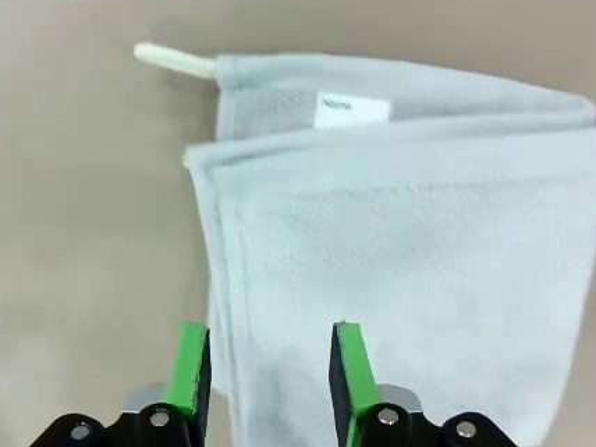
> What's the depth to the cream-white towel at pixel (403, 244)?
about 8.6 inches
> Could you estimate how far the spot at pixel (139, 229) is from the camera?
about 9.4 inches
> Estimate depth: the spot at pixel (82, 151).
about 9.1 inches
> From this vantage point, how far off is the small white label at pixel (353, 110)?
about 8.2 inches
> Which one is closer up, the spot at pixel (3, 332) or the spot at pixel (288, 98)?
the spot at pixel (288, 98)
